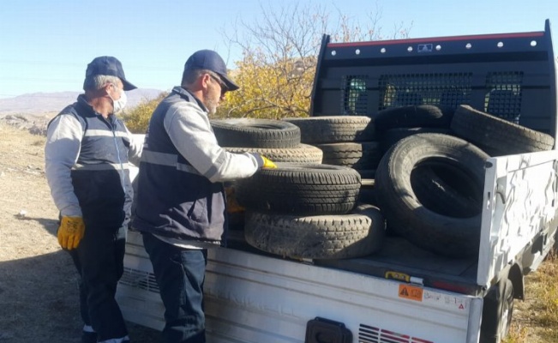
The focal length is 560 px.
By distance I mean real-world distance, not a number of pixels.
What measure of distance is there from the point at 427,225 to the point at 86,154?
2123 mm

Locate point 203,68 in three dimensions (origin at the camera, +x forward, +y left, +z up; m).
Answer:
(3.12, 0.42, 0.58)

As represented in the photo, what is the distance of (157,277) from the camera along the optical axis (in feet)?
9.96

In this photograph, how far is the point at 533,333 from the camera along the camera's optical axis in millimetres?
4344

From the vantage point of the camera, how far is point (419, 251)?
319cm

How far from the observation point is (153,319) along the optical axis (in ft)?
11.8

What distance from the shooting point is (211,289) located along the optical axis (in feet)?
10.5

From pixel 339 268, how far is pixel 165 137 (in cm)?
116

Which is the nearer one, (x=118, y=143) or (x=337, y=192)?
(x=337, y=192)

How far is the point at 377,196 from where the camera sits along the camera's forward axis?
3.27 m

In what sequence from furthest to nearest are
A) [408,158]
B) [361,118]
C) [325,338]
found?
[361,118]
[408,158]
[325,338]

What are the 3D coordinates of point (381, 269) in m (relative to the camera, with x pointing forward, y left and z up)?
(2.71, -0.50, -0.48)

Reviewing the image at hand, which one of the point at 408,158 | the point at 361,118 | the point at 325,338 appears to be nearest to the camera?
the point at 325,338

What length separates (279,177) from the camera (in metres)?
2.99

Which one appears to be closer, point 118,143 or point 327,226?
point 327,226

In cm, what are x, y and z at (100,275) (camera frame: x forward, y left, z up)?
(349, 111, -65)

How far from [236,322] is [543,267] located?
388 centimetres

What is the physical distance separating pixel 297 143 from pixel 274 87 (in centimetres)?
915

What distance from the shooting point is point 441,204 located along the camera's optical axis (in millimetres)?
3621

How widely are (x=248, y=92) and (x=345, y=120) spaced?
28.6ft

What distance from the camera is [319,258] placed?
9.21ft

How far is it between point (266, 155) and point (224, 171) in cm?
82

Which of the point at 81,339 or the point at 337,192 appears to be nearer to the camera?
the point at 337,192
